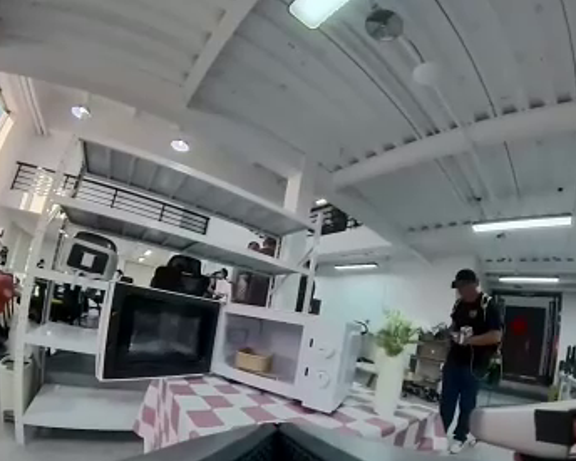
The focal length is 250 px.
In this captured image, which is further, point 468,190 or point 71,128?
point 71,128

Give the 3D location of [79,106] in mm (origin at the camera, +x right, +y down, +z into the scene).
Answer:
(-3761, -2576, 3938)

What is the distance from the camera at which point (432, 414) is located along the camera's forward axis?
0.62 metres

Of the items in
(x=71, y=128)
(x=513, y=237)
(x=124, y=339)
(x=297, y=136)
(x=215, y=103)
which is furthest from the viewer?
(x=71, y=128)

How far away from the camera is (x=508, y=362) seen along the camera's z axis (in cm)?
399.1

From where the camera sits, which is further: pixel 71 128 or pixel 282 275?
pixel 71 128

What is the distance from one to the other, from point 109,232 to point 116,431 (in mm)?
1472

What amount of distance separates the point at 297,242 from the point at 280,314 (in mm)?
2023

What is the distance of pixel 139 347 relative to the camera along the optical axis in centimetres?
53.4

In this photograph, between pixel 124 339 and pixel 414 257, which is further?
pixel 414 257

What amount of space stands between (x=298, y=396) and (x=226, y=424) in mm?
242

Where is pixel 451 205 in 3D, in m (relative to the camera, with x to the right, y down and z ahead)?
(2.305, -0.461, 3.369)

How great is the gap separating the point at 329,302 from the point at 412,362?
88.51 inches

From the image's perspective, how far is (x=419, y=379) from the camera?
3.92 metres

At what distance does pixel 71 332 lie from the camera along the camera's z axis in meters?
1.27

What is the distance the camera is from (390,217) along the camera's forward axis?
4.15 meters

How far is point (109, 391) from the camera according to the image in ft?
4.78

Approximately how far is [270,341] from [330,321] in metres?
0.46

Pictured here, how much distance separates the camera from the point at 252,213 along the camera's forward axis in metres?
2.24

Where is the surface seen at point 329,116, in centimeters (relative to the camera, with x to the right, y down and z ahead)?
(39.5, -112.9, 251.2)

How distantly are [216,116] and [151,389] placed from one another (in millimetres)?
2474

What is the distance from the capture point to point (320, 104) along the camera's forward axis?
7.829ft

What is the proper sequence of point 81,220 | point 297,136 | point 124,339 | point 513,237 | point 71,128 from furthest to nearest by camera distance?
1. point 71,128
2. point 513,237
3. point 297,136
4. point 81,220
5. point 124,339
